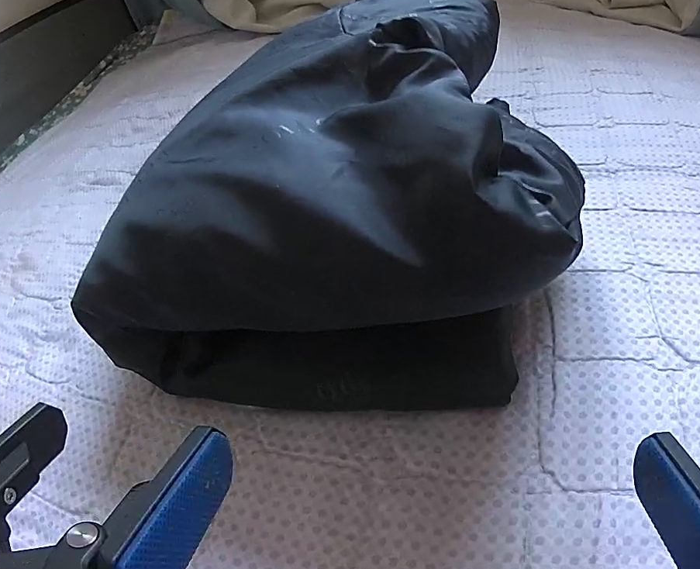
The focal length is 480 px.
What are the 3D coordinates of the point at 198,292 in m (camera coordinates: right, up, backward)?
(-0.056, -0.003, -0.169)

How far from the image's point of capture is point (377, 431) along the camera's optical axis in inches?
7.49

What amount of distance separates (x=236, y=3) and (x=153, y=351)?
2.915ft

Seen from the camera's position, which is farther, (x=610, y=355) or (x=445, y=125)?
(x=610, y=355)

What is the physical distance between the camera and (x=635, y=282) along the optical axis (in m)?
0.217

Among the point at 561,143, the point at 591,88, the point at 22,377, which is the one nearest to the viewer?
the point at 22,377

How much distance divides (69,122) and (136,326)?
0.676 meters

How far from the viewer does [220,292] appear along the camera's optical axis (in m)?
0.165

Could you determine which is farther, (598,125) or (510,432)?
(598,125)

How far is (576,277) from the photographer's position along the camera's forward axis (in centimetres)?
22.9

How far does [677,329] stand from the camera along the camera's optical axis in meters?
0.190

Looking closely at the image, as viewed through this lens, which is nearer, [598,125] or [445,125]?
[445,125]

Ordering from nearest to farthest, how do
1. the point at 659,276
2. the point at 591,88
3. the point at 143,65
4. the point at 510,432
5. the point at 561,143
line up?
1. the point at 510,432
2. the point at 659,276
3. the point at 561,143
4. the point at 591,88
5. the point at 143,65

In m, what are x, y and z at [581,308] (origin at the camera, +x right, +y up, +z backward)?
(0.112, -0.011, -0.214)

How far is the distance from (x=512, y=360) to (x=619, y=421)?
53 mm

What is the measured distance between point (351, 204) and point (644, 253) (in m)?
0.185

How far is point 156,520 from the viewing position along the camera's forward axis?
0.078 m

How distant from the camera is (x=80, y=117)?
26.23 inches

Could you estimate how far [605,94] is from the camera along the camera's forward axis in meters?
0.399

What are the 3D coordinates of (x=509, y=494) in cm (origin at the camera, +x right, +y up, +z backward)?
(5.7, -7.8, -15.8)

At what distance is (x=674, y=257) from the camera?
0.224m

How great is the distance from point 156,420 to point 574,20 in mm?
830

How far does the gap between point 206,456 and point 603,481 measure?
0.141m
